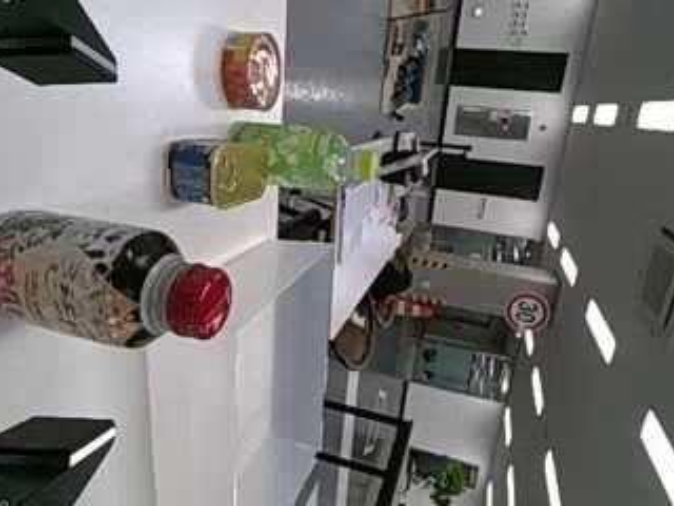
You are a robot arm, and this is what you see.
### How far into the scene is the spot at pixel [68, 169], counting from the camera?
It's 0.291 meters away.

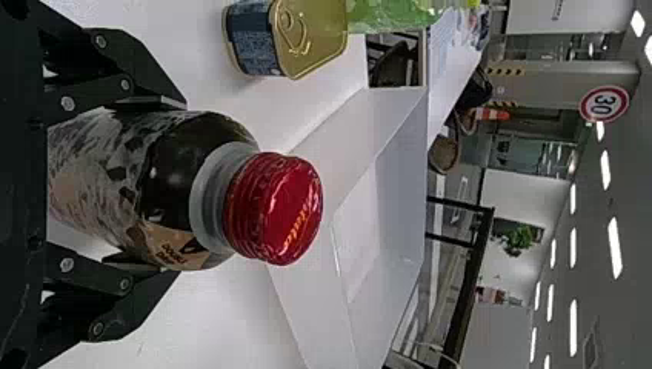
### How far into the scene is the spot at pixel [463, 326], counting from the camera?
It's 1.399 meters away.

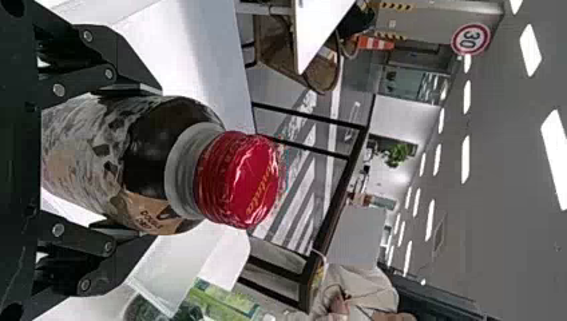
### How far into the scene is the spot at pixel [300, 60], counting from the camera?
It's 1.145 meters away.

